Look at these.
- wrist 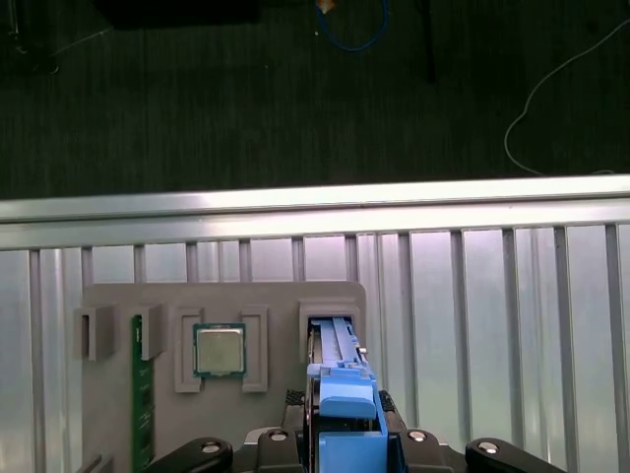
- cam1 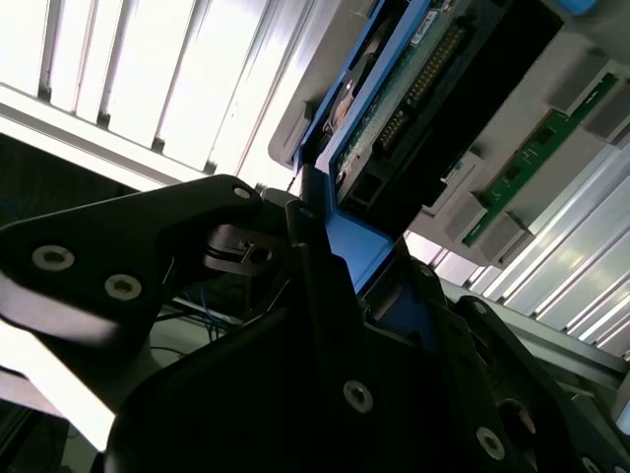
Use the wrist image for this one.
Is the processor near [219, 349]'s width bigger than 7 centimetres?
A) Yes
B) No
B)
